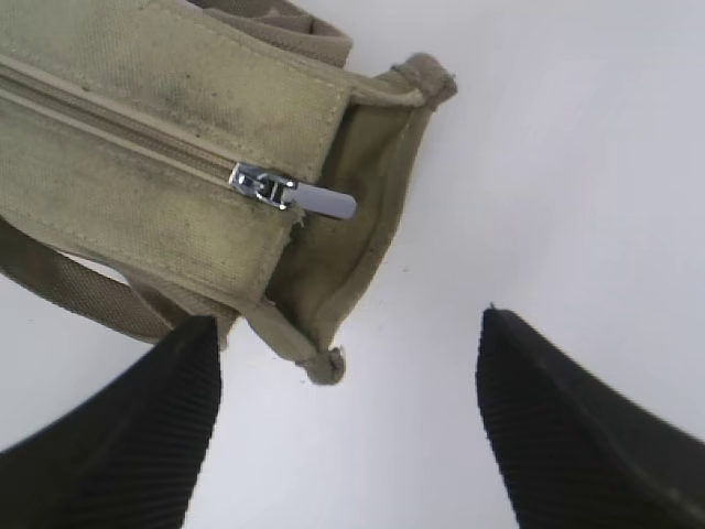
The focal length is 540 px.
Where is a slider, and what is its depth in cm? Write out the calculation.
Pixel: (263, 184)
Opposite edges: (229, 176), (354, 214)
Apparent span = sqrt((354 - 229)^2 + (214 - 176)^2) = 131 px
True span: about 4.4 cm
Depth = focal length * true span / apparent span = 540 * 4.4 / 131 = 18.1 cm
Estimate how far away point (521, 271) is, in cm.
34.4
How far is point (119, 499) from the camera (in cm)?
7.3
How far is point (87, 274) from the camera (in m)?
0.304
